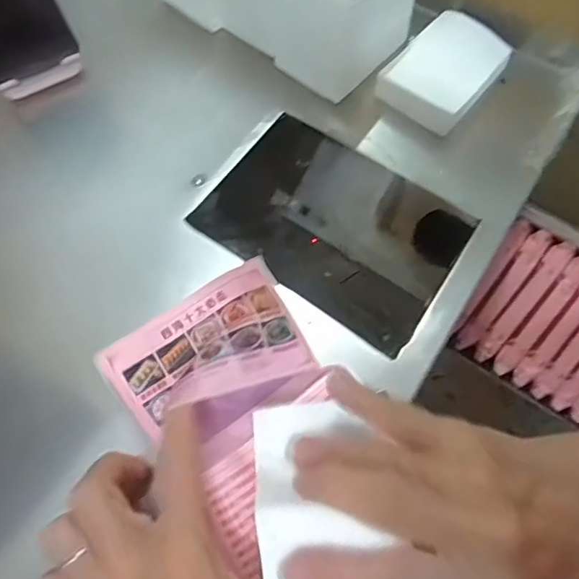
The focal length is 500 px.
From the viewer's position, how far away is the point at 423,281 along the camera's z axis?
505mm

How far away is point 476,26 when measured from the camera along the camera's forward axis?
386mm

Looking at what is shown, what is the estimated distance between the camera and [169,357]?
1.021ft

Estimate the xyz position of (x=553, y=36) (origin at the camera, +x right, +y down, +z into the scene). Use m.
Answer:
(0.219, -0.210, 0.388)

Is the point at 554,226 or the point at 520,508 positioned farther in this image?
the point at 554,226

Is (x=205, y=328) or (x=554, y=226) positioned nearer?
(x=205, y=328)

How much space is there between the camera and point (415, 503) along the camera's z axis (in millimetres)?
232

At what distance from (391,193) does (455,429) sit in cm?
29.2

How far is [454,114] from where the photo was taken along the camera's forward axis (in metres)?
0.357

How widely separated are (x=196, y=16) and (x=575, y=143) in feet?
1.526

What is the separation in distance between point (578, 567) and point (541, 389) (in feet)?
0.609

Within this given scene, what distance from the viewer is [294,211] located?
20.96 inches

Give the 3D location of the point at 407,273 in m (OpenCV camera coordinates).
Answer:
(0.120, -0.019, 0.509)

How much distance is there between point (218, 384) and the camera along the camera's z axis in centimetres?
28.8

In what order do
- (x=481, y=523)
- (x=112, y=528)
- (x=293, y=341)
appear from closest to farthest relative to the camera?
(x=481, y=523) < (x=112, y=528) < (x=293, y=341)

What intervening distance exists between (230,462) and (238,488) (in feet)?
0.043

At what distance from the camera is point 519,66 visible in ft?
1.330

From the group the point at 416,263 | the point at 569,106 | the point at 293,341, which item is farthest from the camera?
the point at 416,263

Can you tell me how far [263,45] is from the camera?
1.300 feet

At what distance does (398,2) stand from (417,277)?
258 mm

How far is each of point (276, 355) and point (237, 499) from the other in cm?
7.6

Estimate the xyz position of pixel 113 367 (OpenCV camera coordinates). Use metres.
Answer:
(-0.100, 0.042, 0.299)

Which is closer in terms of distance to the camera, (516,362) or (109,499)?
(109,499)
